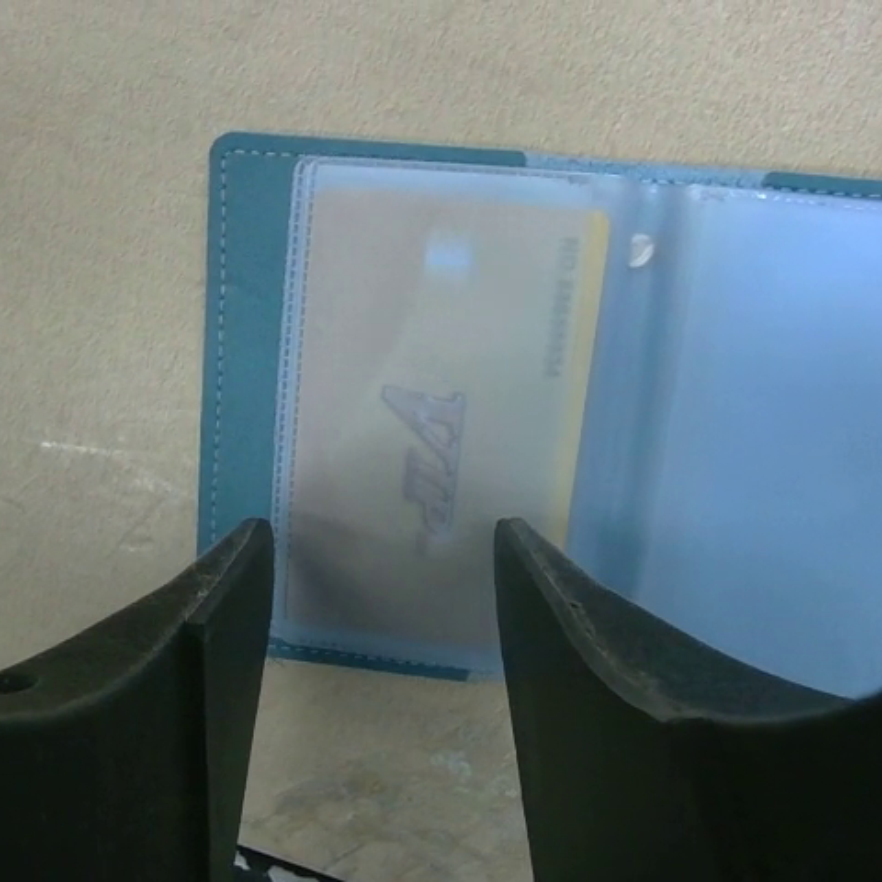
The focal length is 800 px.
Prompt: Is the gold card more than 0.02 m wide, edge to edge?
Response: Yep

